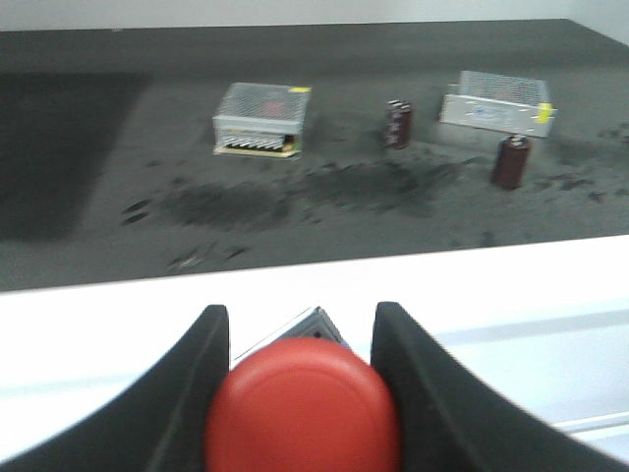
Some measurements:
**Question:** closest to cam between the spot at pixel <309, 48> and the spot at pixel <131, 94>?
**Answer:** the spot at pixel <131, 94>

**Question:** how far away is the spot at pixel <299, 207> from the camera in this shot
[cm]
**Answer:** about 48.0 cm

**Question:** Checking: how far is the spot at pixel <299, 207> from the spot at pixel <534, 313> in cm?
**Answer:** about 22.5 cm

**Question:** Who's farther from the camera here, the spot at pixel <58, 427> or the spot at pixel <554, 32>?
**Answer:** the spot at pixel <554, 32>

**Question:** what is distance between the spot at pixel <131, 94> and the spot at pixel <76, 427>
[cm]
**Answer:** about 68.9 cm

**Question:** Compute the depth of the spot at pixel <534, 313> in camera coordinates. [cm]
**Answer:** about 37.1 cm

**Question:** Tell me the distance from the viewpoint to the spot at pixel <76, 427>. [cm]
**Answer:** about 7.0 cm

**Question:** If you measured straight from the spot at pixel <554, 32> to the spot at pixel <309, 48> with a ruler, what would you get in cm?
**Answer:** about 52.9 cm

